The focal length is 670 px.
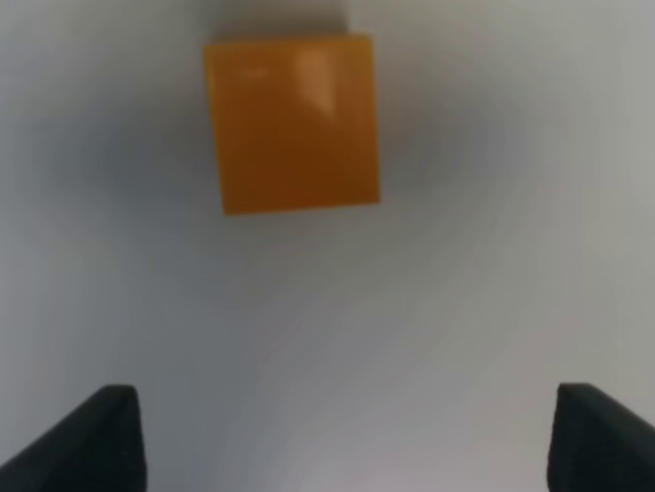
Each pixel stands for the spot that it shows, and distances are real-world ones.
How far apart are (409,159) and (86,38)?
4.14 inches

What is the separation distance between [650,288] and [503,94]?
0.091m

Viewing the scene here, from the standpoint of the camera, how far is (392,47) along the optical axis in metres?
0.208

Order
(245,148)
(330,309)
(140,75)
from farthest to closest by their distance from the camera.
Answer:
1. (330,309)
2. (140,75)
3. (245,148)

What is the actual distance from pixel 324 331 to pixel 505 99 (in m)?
0.100

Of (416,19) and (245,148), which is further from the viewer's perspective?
(416,19)

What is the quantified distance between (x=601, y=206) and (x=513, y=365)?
64 mm

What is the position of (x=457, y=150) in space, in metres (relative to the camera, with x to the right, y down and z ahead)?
(0.043, -0.031, 0.221)

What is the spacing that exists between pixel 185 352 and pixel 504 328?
0.373 feet

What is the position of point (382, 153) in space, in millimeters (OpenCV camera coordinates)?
(18, -30, 216)

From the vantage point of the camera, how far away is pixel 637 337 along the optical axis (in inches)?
9.72

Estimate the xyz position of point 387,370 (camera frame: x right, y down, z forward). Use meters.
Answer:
(0.022, 0.045, 0.245)

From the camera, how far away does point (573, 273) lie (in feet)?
0.784

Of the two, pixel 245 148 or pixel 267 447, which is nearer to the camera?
pixel 245 148

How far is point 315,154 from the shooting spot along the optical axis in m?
0.167

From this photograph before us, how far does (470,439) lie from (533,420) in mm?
24

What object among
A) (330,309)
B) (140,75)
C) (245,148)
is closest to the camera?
(245,148)

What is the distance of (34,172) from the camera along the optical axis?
0.692ft

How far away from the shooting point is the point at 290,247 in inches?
8.93

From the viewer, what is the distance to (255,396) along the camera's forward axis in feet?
0.801

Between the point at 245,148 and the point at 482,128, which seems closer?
the point at 245,148

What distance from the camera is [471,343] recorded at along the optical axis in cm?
24.4

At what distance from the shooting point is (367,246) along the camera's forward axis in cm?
22.9
